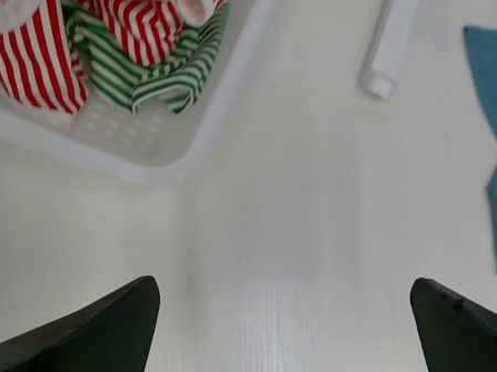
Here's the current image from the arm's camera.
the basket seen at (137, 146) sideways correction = left: 133 millimetres
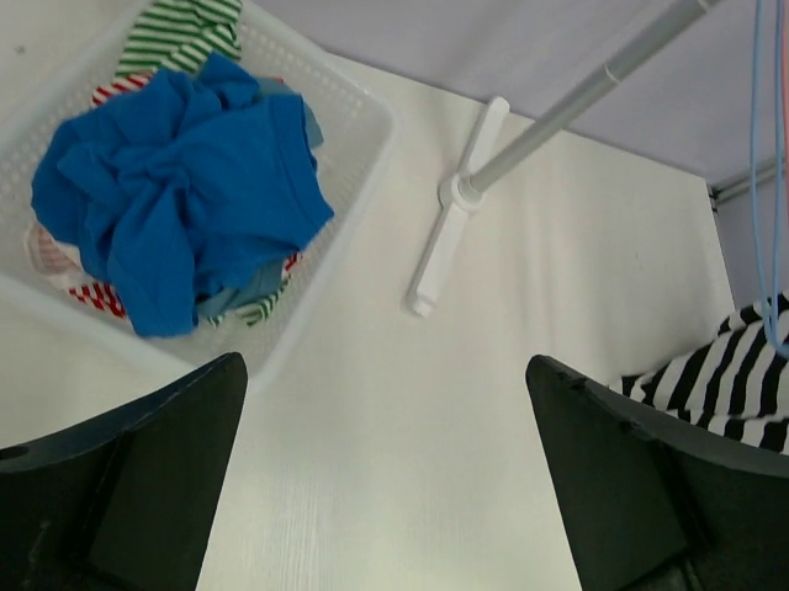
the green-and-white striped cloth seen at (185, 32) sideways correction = left: 181 millimetres
